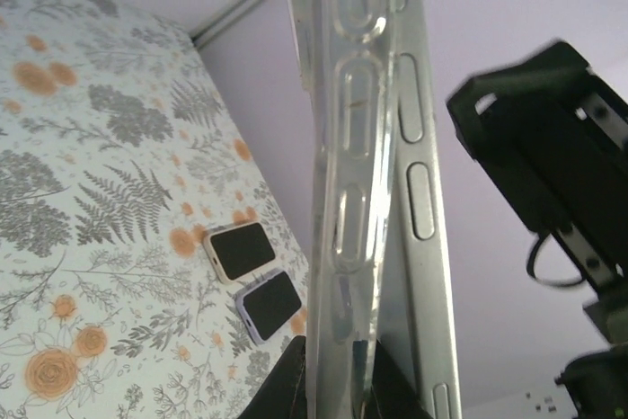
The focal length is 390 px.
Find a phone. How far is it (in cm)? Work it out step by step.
Pixel: (238, 246)
Edge pixels: (229, 228), (249, 272)
Span in pixels = √((249 − 229)² + (272 − 228)²) = 48 px
Physical span ≈ 7.2 cm
Distance = focal length × physical span ÷ span in pixels = 390 × 7.2 ÷ 48 = 58.5 cm
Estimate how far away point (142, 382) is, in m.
0.376
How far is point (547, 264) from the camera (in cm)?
71.5
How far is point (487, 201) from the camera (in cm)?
72.8
